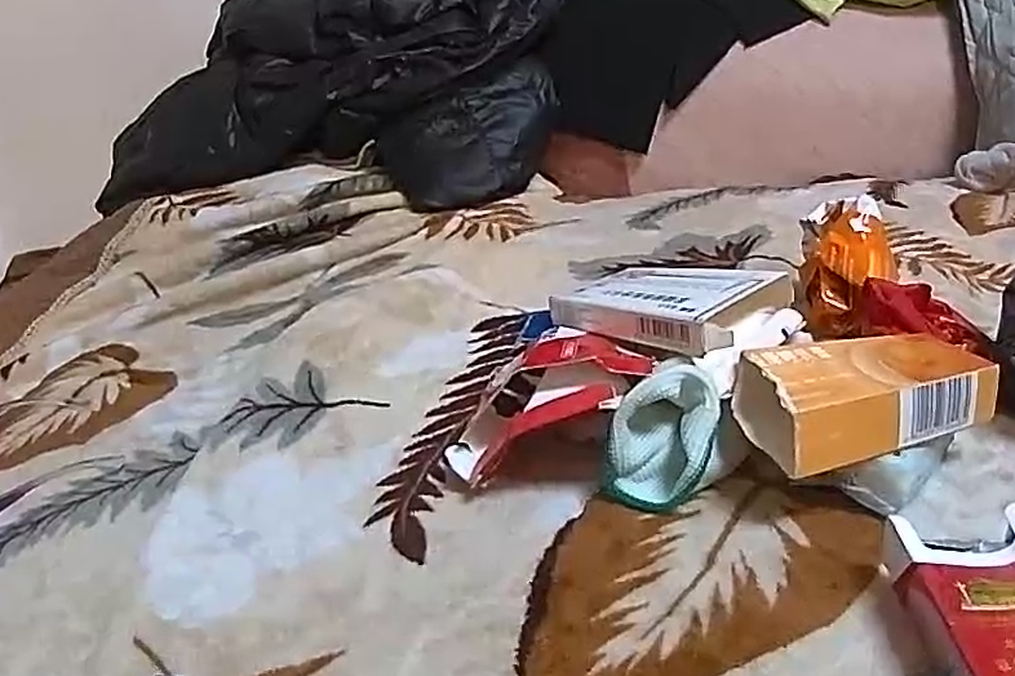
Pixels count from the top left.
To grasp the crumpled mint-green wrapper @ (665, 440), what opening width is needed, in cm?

5.4 cm

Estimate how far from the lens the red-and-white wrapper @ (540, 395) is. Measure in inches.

11.9 in

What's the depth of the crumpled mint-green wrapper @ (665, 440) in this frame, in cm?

29.9 cm

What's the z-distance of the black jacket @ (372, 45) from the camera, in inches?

26.8 in

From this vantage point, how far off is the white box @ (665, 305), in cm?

31.0 cm

